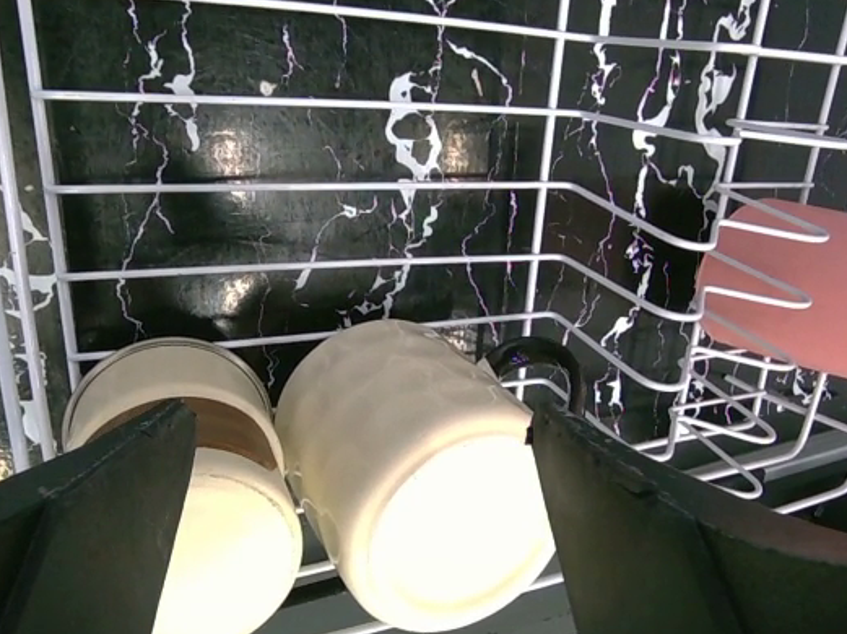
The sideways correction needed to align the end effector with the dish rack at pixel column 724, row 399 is 8in right.
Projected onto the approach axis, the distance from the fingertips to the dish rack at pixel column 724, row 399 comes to 5in.
